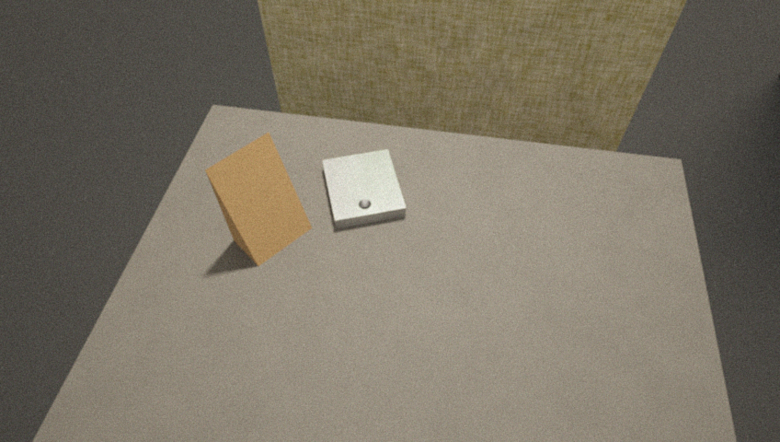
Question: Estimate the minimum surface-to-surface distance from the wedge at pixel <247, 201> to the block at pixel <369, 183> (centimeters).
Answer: ~4 cm.

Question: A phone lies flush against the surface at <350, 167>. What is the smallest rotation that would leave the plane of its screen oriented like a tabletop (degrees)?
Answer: ~0 degrees.

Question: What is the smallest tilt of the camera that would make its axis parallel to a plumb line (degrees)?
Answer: ~37 degrees.

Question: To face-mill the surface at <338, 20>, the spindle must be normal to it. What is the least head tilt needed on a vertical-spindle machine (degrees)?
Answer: ~90 degrees.

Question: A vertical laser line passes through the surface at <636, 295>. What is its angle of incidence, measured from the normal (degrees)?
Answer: ~0 degrees.

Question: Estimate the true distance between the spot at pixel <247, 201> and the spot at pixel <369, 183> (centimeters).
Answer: ~22 cm.

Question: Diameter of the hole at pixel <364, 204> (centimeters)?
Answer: ~2 cm.

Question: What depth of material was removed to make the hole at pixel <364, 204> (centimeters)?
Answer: ~2 cm.

